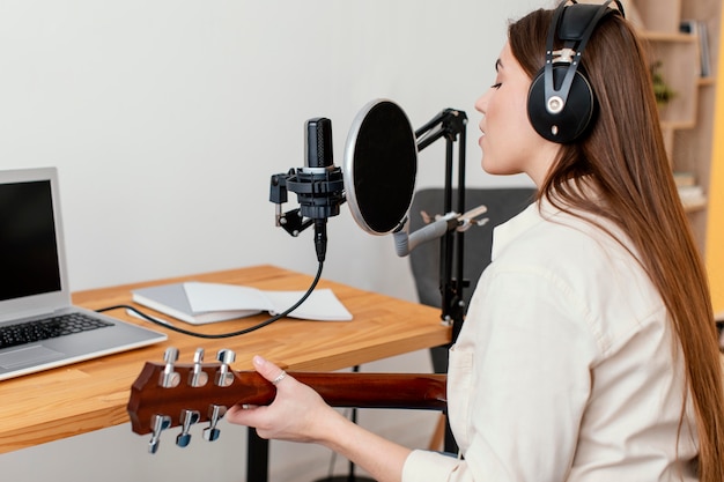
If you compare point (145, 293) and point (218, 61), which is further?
point (218, 61)

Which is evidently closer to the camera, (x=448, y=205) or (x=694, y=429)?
(x=694, y=429)

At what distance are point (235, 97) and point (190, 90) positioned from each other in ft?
0.42

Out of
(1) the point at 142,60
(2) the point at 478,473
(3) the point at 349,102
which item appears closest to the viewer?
(2) the point at 478,473

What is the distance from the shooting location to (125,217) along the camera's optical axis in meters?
1.98

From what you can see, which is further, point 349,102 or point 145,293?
point 349,102

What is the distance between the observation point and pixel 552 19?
105 cm

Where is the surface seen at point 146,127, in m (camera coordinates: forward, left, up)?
(1.98, 0.48, 0.25)

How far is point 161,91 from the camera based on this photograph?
1.99m

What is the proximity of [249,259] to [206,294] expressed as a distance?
60 cm

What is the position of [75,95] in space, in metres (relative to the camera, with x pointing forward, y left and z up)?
(1.86, 0.60, 0.31)

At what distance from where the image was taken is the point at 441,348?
2051 mm

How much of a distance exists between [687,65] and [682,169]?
499mm

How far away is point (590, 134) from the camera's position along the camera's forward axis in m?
1.03

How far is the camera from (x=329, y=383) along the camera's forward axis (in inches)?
45.6

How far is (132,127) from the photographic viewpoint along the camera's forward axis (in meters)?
1.96

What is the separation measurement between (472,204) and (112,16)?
989 millimetres

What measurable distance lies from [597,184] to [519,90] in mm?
153

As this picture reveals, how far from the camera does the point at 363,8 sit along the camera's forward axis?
238cm

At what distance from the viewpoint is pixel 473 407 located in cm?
95

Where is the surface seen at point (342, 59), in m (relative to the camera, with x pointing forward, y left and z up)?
(2.36, 0.05, 0.48)

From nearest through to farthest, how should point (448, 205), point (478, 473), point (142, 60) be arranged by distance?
point (478, 473)
point (448, 205)
point (142, 60)

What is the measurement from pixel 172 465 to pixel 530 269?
1506 millimetres
